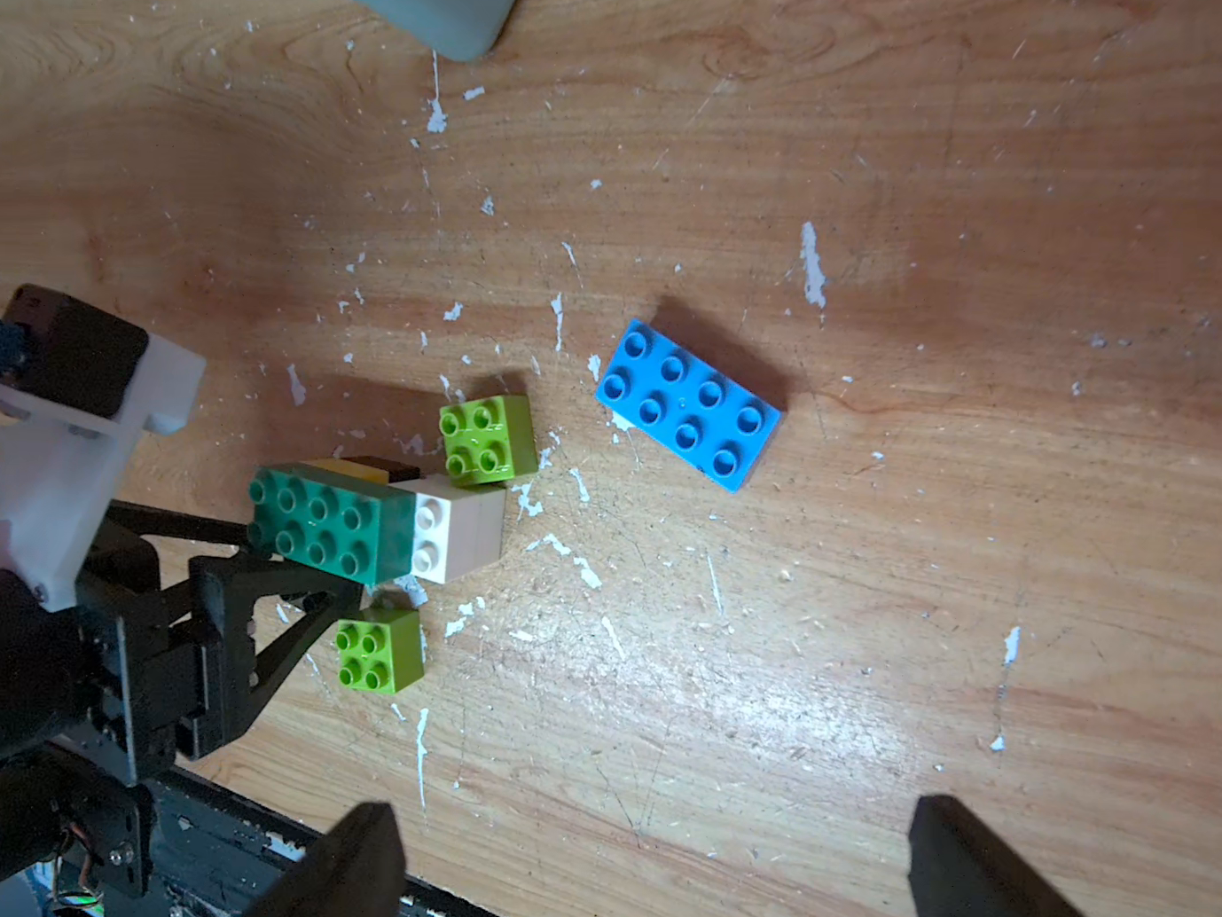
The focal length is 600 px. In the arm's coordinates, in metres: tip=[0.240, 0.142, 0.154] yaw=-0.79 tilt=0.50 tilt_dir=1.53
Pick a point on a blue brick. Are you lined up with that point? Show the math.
Blue brick: at (663, 387)
Spot straight below the gripper: (788, 597)
Offset right in the image ≈ -0.043 m
Offset up in the image ≈ 0.073 m
Image right, in the arm's axes = (cos(yaw), sin(yaw)) = (cos(-0.79), sin(-0.79)) = (0.704, -0.710)
Image up, in the arm's axes = (-sin(yaw), cos(yaw)) = (0.710, 0.704)
Move = offset right × image right + offset up × image up = -0.043 × (0.704, -0.710) + 0.073 × (0.710, 0.704) = (0.022, 0.082) m
Goal = tip + move = (0.240, 0.142) + (0.022, 0.082) = (0.262, 0.224) m
Length of the move = √(0.022² + 0.082²) = 0.085 m
Lined up (within 0.02 m)? 0.085 ≥ 0.02, so no
